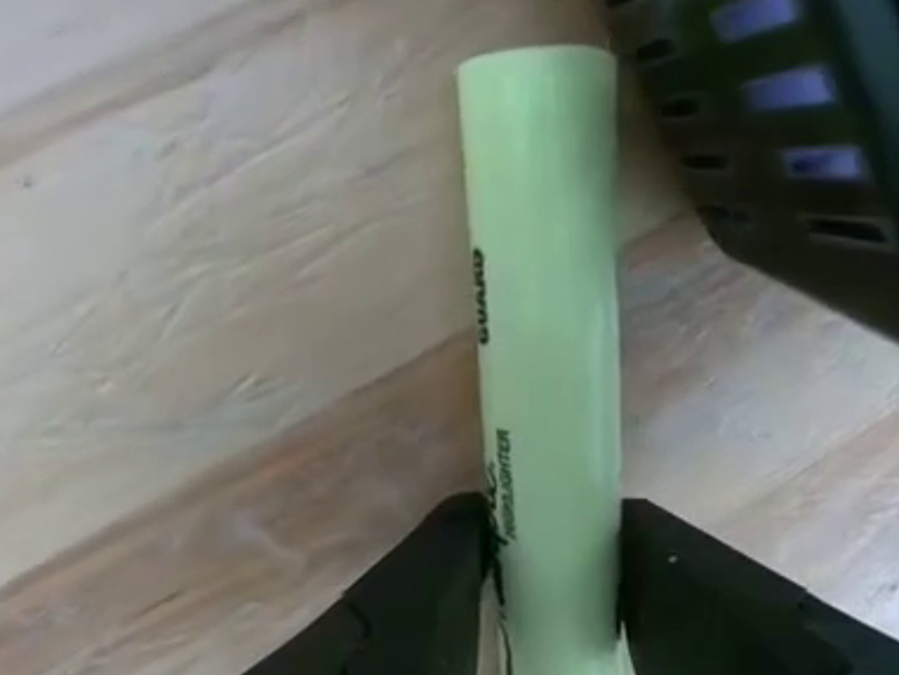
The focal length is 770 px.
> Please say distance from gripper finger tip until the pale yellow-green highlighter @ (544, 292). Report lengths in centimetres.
3.9
